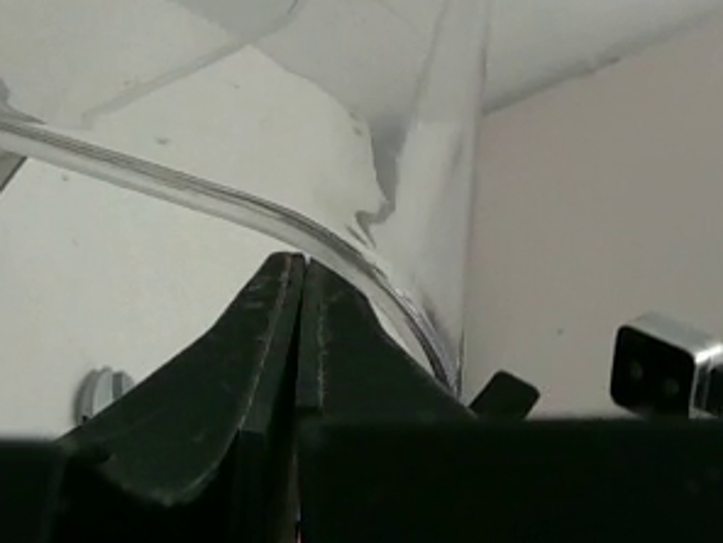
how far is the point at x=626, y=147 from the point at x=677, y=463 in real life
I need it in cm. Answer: Approximately 107.2 cm.
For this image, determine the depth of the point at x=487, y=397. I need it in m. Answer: Approximately 0.443 m.
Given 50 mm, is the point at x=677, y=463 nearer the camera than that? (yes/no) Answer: Yes.
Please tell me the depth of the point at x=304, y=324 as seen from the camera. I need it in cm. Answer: Approximately 11.1 cm.
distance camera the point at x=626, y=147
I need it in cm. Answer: Approximately 105.9 cm.
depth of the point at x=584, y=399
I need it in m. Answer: Approximately 1.049 m.
